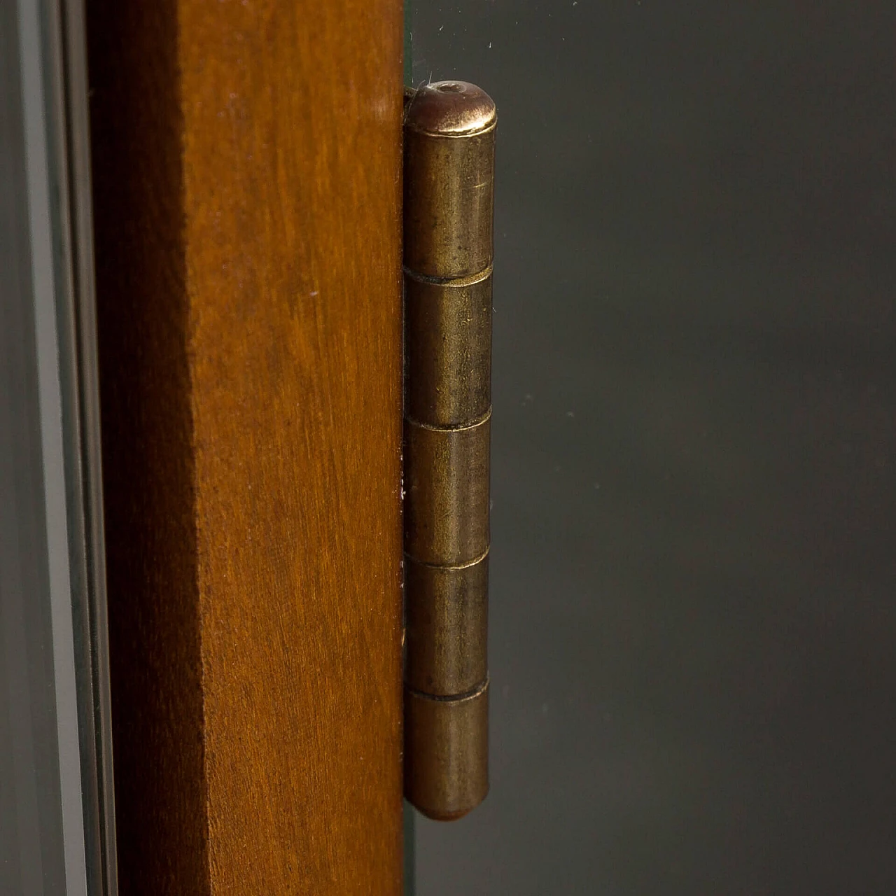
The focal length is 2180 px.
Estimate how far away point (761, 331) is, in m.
0.23
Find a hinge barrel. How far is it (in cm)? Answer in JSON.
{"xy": [447, 441], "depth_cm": 19.8}
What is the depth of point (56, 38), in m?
0.16
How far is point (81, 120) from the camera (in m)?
0.16
